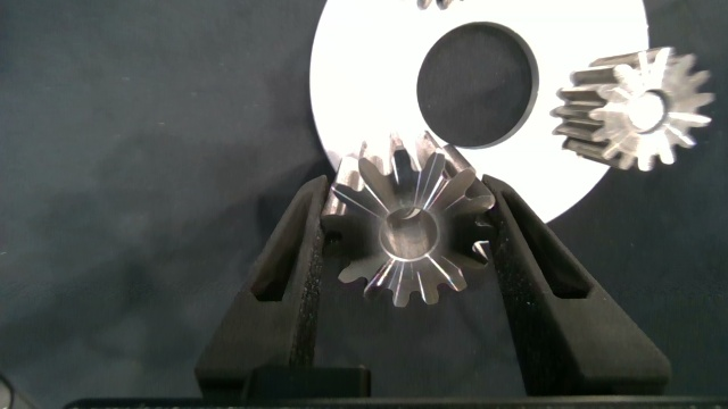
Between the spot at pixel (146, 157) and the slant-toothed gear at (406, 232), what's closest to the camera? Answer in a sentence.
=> Between the spot at pixel (146, 157) and the slant-toothed gear at (406, 232), the one closer to the camera is the slant-toothed gear at (406, 232).
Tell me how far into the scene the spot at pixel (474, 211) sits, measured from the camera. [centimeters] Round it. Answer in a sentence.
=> Along the camera's viewing axis, the spot at pixel (474, 211) is 10 centimeters out.
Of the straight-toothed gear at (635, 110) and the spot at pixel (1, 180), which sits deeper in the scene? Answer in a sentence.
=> Checking the straight-toothed gear at (635, 110) against the spot at pixel (1, 180), the farther from the camera turns out to be the spot at pixel (1, 180).
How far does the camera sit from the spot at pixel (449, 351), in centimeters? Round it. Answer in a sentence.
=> In this image, the depth of the spot at pixel (449, 351) is roughly 19 centimeters.
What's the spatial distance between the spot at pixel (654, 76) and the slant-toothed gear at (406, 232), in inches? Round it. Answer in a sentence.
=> The distance separating the spot at pixel (654, 76) and the slant-toothed gear at (406, 232) is roughly 4 inches.
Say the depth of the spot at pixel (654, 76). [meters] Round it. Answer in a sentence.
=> The distance from the camera to the spot at pixel (654, 76) is 0.12 meters.
